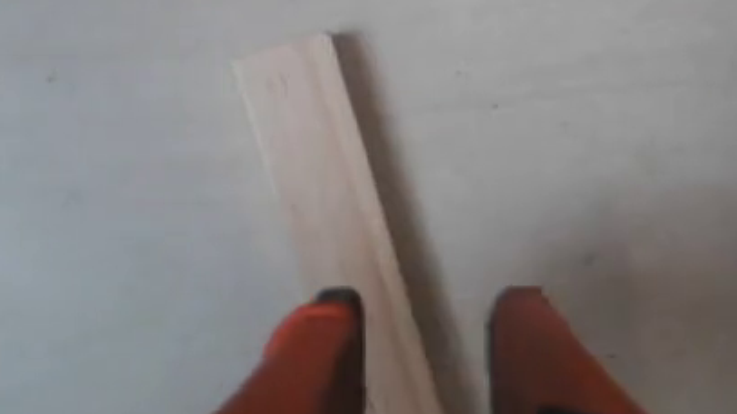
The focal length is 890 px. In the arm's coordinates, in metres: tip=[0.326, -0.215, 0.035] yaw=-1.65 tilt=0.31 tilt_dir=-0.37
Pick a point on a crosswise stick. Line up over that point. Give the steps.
Crosswise stick: pixel (290, 84)
Where the gripper would land: (412, 284)
Offset right in the picture ≈ -0.022 m
Offset up in the picture ≈ 0.035 m
Picture right, in the arm's axes = (cos(yaw), sin(yaw)) = (cos(-1.65), sin(-1.65)) = (-0.079, -0.997)
Picture up, in the arm's axes = (-sin(yaw), cos(yaw)) = (0.997, -0.079)
Move = offset right × picture right + offset up × picture up = -0.022 × (-0.079, -0.997) + 0.035 × (0.997, -0.079) = (0.037, 0.019) m
Target = tip + move = (0.326, -0.215) + (0.037, 0.019) = (0.363, -0.196) m
Distance to move = √(0.037² + 0.019²) = 0.042 m
Lined up to begin with (within 0.02 m)? 0.042 ≥ 0.02, so no
